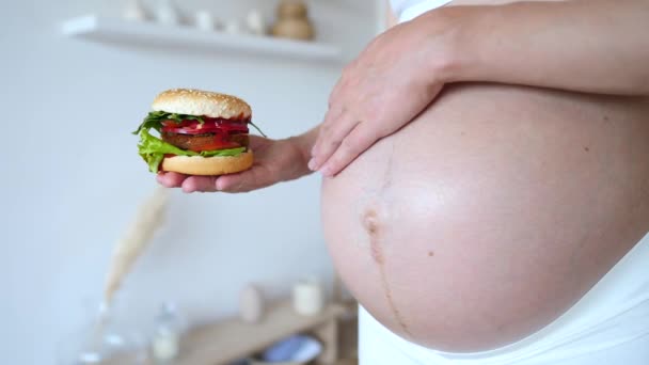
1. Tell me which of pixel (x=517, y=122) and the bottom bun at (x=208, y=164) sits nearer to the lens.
pixel (x=517, y=122)
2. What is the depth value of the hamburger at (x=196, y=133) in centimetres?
70.0 cm
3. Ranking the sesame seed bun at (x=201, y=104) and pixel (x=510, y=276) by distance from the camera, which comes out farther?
the sesame seed bun at (x=201, y=104)
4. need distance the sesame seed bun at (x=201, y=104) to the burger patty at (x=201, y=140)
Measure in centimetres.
3.8 cm
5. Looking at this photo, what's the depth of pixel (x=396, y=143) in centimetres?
60.0 cm
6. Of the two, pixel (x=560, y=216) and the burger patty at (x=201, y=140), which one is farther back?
the burger patty at (x=201, y=140)
